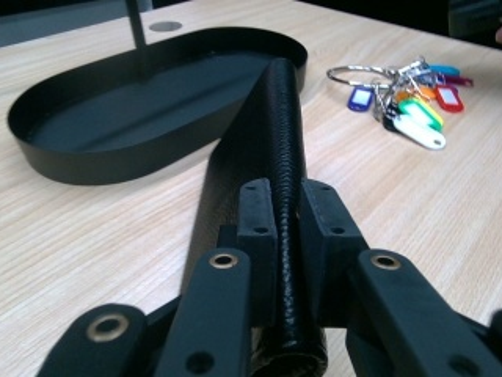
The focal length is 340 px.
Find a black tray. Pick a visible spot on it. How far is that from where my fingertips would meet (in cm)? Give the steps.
Where the fingertips would meet: at (280, 211), depth ≈ 11.4 cm
Black tray: at (109, 121), depth ≈ 31.6 cm
Forward = object depth − fingertip depth = 31.6 − 11.4 = 20.2 cm
Right of the fingertips ≈ -14.2 cm
Down from the fingertips ≈ -7.0 cm
Distance = √(forward² + right² + down²) = √(20.2² + (-14.2)² + (-7.0)²) = 25.7 cm
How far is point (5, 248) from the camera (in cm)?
20.8
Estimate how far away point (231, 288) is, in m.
0.062
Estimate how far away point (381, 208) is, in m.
0.237
